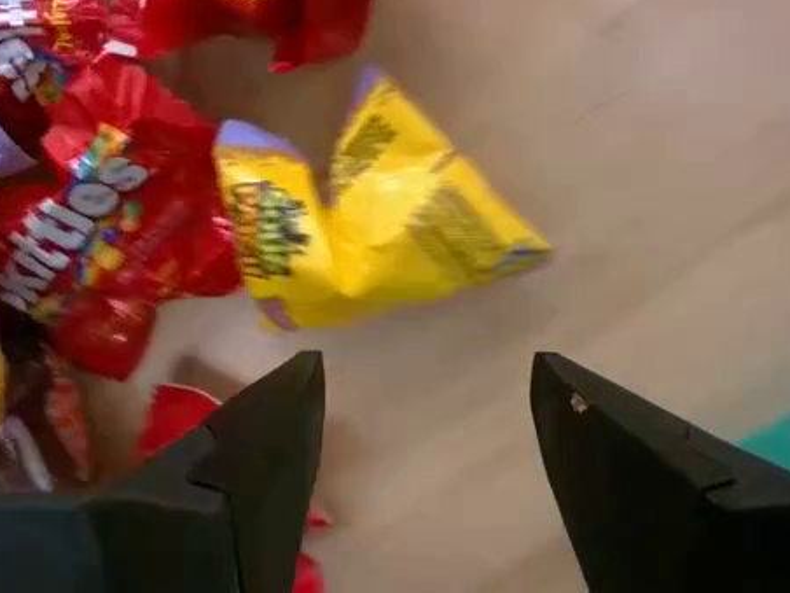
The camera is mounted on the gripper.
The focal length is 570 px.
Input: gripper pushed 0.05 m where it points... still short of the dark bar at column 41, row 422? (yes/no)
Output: no
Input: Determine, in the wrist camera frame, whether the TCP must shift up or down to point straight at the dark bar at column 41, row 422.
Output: down
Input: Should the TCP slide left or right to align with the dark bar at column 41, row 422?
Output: left
